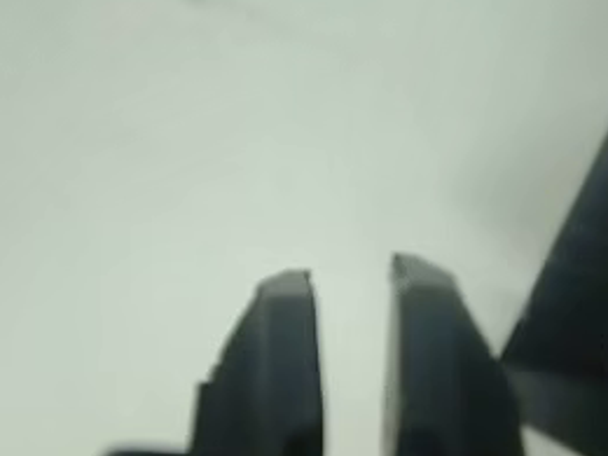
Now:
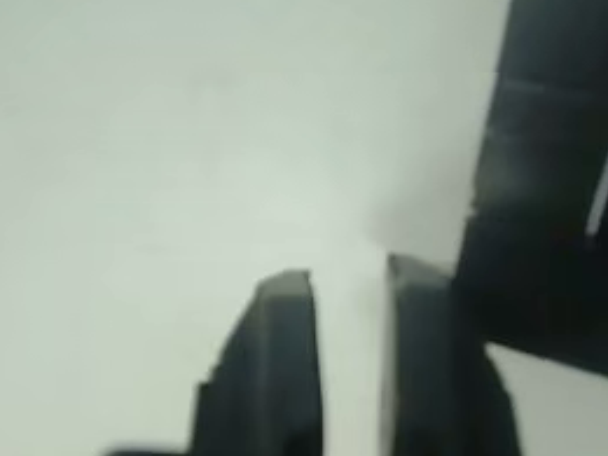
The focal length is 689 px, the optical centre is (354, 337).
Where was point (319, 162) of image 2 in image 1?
[490, 296]
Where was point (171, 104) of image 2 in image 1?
[358, 235]
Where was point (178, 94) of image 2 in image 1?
[366, 228]
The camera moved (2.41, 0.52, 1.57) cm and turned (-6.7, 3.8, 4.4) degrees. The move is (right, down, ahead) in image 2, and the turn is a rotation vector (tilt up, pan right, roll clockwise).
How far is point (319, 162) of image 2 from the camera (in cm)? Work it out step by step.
Same point in image 1: (490, 296)
Lens distortion: small
Corrected for the turn = (490, 296) rotated by (6.7, -3.8, -4.4) degrees = (438, 206)
Shift in x = 438 - 319 = 119 px
Pixels from centre = 438 - 354 = 84 px
Depth = (focal length × move right - pixels from centre × move ahead) / shift = (689 × 2.41 - 84 × 1.57) / 119 = (1660.49 - 131.88) / 119 = 1528.61 / 119 = 12.8 cm
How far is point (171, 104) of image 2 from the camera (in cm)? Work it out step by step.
Same point in image 1: (358, 235)
Lens distortion: small
Corrected for the turn = (358, 235) rotated by (6.7, -3.8, -4.4) degrees = (301, 152)
Shift in x = 301 - 171 = 130 px
Pixels from centre = 301 - 354 = -53 px
Depth = (focal length × move right - pixels from centre × move ahead) / shift = (689 × 2.41 - (-53) × 1.57) / 130 = (1660.49 - (-83.21)) / 130 = 1743.7 / 130 = 13.4 cm
